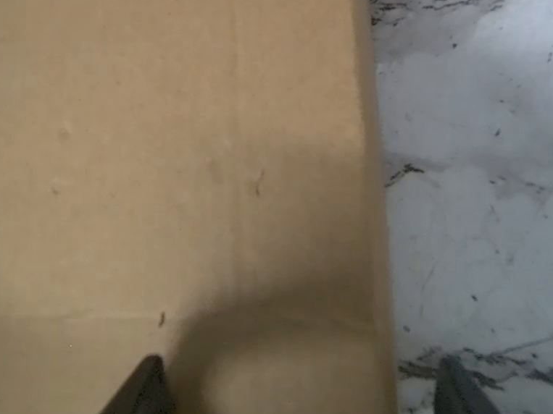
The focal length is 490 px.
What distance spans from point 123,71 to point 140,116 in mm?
12

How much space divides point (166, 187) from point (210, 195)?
0.036 ft

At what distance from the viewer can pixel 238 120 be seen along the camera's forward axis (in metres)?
0.10

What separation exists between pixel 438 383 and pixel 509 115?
6.7 cm

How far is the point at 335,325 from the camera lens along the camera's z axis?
0.10 metres

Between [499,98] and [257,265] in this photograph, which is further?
[499,98]

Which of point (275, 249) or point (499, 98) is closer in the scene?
point (275, 249)

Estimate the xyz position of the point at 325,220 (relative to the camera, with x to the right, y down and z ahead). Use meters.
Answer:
(0.010, 0.002, 0.097)

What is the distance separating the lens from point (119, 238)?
11.4 centimetres

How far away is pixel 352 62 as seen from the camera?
95 millimetres

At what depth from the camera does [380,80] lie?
13.6cm

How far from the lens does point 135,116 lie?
113mm

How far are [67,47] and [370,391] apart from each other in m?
0.10

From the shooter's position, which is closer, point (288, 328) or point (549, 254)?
point (288, 328)

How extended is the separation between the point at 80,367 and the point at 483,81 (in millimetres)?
118

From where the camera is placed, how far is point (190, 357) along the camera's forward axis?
0.11 m

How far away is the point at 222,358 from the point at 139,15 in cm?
7.4

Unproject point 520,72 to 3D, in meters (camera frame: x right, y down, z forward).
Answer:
(0.065, -0.034, 0.122)

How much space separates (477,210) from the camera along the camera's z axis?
127 millimetres

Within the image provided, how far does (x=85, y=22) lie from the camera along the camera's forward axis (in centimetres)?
12.0

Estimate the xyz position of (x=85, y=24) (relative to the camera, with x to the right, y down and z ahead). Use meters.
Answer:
(-0.048, -0.043, 0.120)
